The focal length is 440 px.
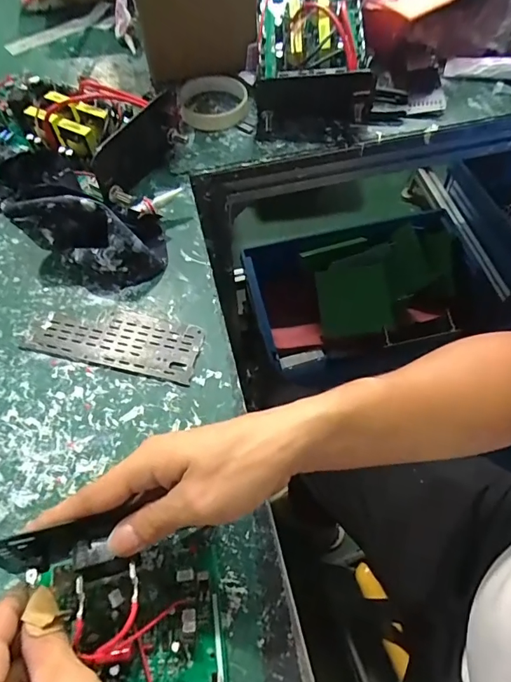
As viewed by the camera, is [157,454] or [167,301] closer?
[157,454]

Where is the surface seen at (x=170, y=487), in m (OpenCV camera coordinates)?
(-0.048, 0.083, 0.251)

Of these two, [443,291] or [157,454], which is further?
[443,291]

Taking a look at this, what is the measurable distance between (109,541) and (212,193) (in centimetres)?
40.3

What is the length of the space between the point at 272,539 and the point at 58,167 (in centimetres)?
41.4

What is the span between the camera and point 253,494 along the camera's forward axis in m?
0.241

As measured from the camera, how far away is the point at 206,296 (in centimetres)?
41.8

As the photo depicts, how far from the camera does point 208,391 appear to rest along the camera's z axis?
1.221 ft

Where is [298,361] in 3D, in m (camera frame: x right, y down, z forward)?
(0.101, 0.047, 1.040)

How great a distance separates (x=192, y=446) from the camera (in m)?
0.248

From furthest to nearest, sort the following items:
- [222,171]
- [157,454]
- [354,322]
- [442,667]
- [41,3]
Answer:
[354,322], [41,3], [222,171], [442,667], [157,454]

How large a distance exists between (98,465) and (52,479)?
0.035 m

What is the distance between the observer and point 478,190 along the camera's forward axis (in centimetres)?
124.0

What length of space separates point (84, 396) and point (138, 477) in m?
0.148

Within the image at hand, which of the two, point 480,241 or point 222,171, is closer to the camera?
point 222,171

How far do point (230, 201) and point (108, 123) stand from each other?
16.0 centimetres

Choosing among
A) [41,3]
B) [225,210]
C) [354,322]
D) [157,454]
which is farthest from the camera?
[354,322]

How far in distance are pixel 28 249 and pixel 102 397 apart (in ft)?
0.616

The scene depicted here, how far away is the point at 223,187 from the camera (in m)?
0.525

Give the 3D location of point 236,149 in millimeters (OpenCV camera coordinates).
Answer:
(-22, -222, 511)

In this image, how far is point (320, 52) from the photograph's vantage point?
496 mm

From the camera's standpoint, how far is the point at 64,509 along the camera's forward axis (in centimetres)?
24.6

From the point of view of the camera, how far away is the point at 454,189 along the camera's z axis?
4.173 ft
